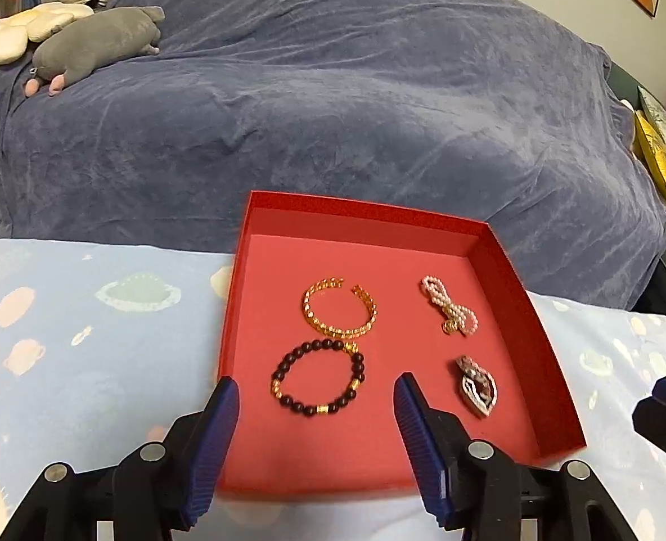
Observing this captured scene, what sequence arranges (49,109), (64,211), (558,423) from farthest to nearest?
(64,211)
(49,109)
(558,423)

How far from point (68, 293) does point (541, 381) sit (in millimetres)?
400

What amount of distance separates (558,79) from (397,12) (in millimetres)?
663

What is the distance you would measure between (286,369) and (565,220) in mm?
858

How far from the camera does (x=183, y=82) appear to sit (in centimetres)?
64.6

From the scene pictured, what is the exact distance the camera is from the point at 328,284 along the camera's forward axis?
0.970 ft

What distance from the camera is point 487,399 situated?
23.1 centimetres

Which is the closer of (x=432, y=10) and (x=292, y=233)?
(x=292, y=233)

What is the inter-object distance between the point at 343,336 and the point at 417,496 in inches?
5.05

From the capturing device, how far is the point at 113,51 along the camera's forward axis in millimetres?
685

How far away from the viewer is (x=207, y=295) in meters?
0.27

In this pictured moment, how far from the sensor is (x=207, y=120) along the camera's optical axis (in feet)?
2.09

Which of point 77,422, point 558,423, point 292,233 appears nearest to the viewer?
point 77,422

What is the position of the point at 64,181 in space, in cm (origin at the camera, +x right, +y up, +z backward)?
(-65.0, 23.5, -64.9)

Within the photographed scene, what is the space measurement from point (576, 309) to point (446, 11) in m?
1.05

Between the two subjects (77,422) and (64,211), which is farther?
(64,211)

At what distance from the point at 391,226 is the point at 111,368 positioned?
0.27 metres

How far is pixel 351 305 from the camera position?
0.941ft

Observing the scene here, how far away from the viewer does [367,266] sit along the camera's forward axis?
32.6 centimetres

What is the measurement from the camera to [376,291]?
0.30m

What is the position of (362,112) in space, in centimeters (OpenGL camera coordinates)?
(6.4, 33.1, -67.5)

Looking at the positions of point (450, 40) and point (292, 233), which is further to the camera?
point (450, 40)

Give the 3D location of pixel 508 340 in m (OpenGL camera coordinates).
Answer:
(0.160, -0.060, -0.283)
